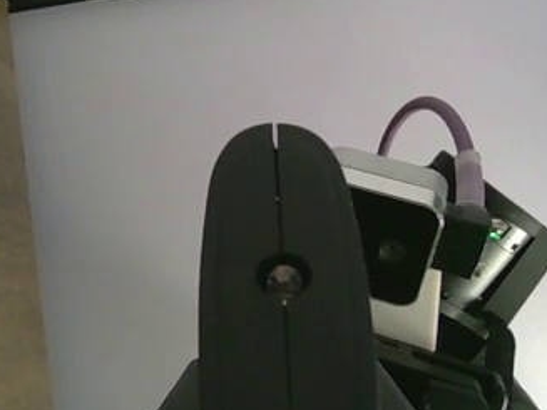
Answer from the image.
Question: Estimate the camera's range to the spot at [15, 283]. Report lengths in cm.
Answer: 68.1 centimetres

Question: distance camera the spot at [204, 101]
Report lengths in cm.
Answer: 84.2 centimetres

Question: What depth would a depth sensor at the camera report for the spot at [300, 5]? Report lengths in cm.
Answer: 86.6 centimetres

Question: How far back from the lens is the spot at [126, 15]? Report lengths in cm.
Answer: 85.8 centimetres

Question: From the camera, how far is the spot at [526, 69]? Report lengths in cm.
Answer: 86.1 centimetres

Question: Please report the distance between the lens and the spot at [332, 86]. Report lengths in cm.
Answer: 85.0 centimetres

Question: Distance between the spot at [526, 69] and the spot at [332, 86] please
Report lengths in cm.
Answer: 26.3 centimetres

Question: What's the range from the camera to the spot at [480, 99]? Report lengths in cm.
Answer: 85.3 centimetres

